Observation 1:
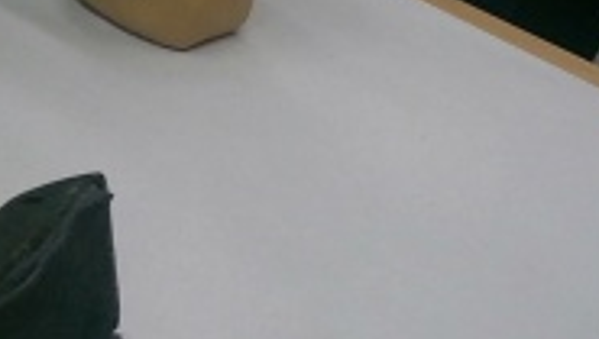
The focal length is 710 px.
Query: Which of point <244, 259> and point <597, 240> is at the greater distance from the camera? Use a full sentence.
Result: For point <244, 259> versus point <597, 240>, the deeper object is point <597, 240>.
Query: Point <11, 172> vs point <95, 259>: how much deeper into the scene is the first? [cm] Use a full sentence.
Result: The difference in camera distance, point <11, 172> minus point <95, 259>, is 14.1 centimeters.
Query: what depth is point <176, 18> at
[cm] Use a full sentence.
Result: The z-distance from the camera to point <176, 18> is 30.9 centimeters.
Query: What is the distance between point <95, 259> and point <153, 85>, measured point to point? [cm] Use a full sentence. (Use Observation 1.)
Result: Measured in 3D, the distance from point <95, 259> to point <153, 85> is 21.2 centimeters.
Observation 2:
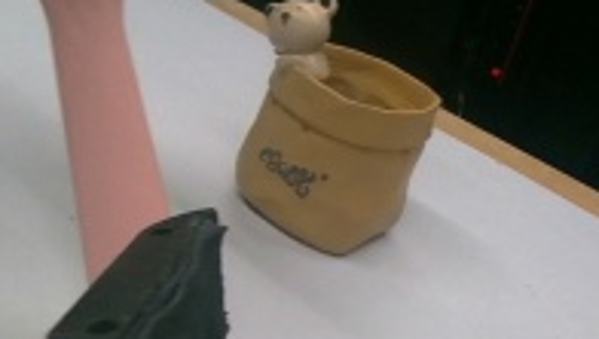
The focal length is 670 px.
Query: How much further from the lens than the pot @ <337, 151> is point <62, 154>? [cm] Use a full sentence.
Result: Subtracting the depth of the pot @ <337, 151> from that of point <62, 154> gives 5.1 centimeters.
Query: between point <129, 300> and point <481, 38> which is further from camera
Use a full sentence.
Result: Measured from the camera, the farther of point <129, 300> and point <481, 38> is point <481, 38>.
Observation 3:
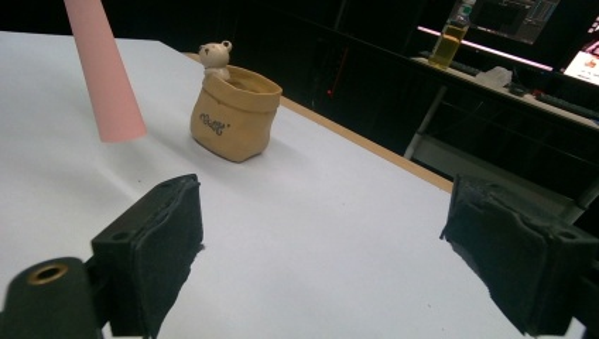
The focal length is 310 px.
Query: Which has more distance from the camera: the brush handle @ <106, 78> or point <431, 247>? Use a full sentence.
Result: When point <431, 247> and the brush handle @ <106, 78> are compared by camera distance, the farther is point <431, 247>.
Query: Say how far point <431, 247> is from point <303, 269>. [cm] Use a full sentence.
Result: The segment joining point <431, 247> and point <303, 269> has a length of 13.8 centimeters.
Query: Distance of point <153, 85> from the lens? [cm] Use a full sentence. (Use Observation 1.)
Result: From the lens, point <153, 85> is about 29.1 centimeters away.
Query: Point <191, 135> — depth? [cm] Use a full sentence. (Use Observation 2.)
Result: The range from the camera to point <191, 135> is 38.9 centimeters.
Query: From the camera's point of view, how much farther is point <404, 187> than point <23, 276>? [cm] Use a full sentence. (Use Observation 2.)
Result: Behind point <23, 276>, at a greater camera distance, sits point <404, 187>, by 6.1 centimeters.
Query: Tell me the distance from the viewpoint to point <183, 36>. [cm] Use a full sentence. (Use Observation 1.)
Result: The z-distance from the camera to point <183, 36> is 31.6 centimeters.
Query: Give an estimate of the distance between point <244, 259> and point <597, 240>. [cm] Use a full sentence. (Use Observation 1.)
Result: Measured point to point, point <244, 259> and point <597, 240> are 14.5 centimeters apart.
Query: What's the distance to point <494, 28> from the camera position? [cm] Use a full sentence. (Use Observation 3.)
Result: The estimated depth of point <494, 28> from the camera is 136.1 centimeters.
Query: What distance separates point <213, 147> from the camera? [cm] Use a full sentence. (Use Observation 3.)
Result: The range from the camera to point <213, 147> is 31.0 centimeters.
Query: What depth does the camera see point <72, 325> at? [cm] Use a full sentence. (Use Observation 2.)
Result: The z-distance from the camera to point <72, 325> is 7.0 centimeters.
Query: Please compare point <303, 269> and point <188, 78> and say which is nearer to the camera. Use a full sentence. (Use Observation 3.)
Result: Depth-wise, of point <303, 269> and point <188, 78>, the nearer is point <303, 269>.
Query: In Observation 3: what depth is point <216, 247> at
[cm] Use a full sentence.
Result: The distance between the camera and point <216, 247> comes out to 21.4 centimeters.
